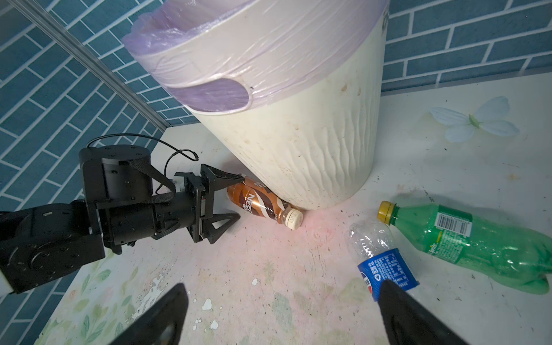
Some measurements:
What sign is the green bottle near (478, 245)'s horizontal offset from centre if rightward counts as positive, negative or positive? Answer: positive
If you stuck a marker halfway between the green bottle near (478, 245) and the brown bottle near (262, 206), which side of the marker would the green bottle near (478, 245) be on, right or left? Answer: right
